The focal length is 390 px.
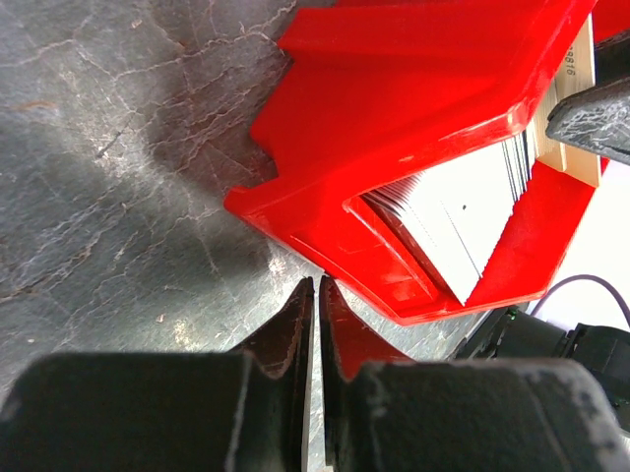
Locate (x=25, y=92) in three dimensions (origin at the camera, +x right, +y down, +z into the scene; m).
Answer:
(-0.062, -0.030, 0.080)

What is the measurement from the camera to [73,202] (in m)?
0.093

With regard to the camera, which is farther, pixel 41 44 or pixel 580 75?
pixel 580 75

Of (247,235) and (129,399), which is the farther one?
(247,235)

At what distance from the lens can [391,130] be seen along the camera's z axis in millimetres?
82

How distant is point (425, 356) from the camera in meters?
0.317

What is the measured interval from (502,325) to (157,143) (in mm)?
422

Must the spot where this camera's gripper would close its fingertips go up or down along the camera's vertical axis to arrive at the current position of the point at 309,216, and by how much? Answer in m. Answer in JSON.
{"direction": "up", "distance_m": 0.025}

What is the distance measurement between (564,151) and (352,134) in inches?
4.41

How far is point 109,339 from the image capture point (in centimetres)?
11.2

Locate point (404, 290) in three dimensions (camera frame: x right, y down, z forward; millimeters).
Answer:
(32, 20, 146)

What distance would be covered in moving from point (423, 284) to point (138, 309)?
0.325 feet

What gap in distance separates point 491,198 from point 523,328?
0.333m

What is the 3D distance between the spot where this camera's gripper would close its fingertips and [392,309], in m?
0.034

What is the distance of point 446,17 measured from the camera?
84 millimetres

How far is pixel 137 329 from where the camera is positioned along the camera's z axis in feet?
0.385

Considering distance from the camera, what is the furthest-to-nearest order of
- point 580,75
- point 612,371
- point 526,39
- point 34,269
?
point 612,371 → point 580,75 → point 34,269 → point 526,39

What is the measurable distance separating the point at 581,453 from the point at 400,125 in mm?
66

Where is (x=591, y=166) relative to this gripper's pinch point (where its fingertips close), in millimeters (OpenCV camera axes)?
(109, -48, 2)

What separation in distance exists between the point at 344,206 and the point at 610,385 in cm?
37.2

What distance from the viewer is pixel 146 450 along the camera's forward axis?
0.030 meters

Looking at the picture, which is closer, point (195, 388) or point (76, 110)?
point (195, 388)

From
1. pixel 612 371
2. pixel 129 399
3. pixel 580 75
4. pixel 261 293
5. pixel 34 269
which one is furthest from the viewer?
pixel 612 371

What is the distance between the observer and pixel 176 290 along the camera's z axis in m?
0.123

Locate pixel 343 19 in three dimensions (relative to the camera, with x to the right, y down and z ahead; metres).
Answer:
(0.006, -0.059, 0.104)

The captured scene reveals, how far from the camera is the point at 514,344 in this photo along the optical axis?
0.410m

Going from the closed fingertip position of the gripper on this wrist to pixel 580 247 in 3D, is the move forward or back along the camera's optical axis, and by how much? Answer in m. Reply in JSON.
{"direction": "forward", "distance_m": 0.483}
